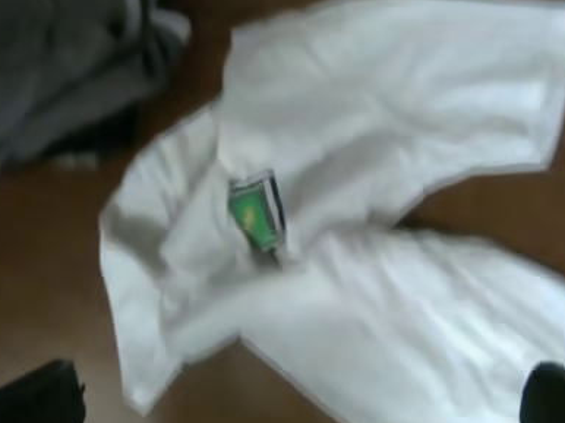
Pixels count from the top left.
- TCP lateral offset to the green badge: Left: 4.3 cm
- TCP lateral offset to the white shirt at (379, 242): Right: 6.2 cm
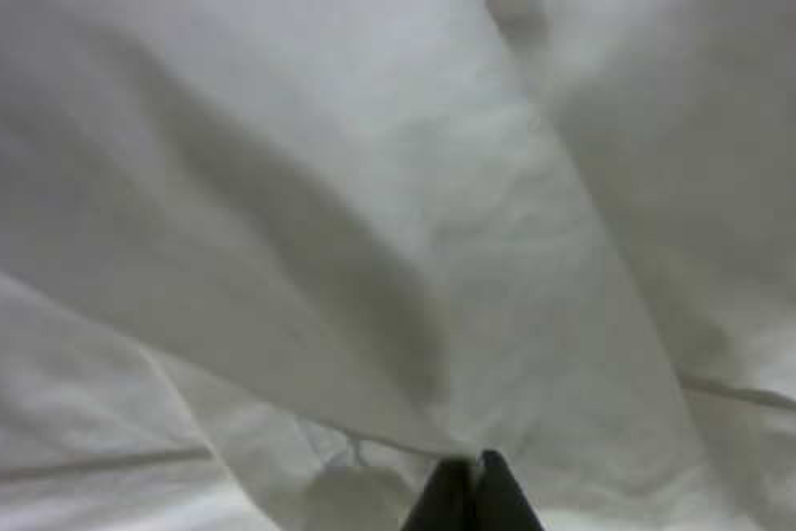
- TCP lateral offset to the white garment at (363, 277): Left: 2.0 cm
